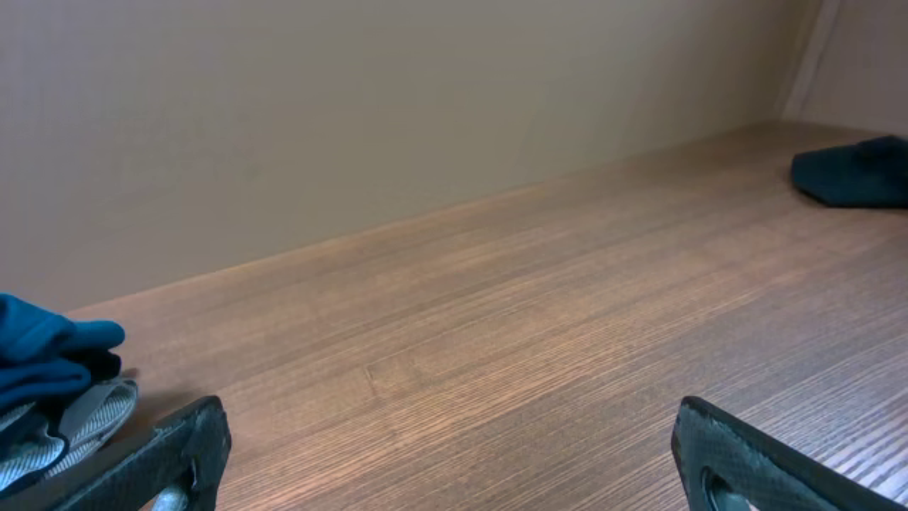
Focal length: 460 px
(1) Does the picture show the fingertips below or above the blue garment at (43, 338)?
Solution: below
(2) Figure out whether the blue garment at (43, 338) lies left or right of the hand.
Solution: left
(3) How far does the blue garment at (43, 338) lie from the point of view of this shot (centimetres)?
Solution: 24.6 centimeters
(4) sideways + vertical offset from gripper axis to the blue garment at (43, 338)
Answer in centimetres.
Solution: left 22.2 centimeters and down 7.6 centimeters
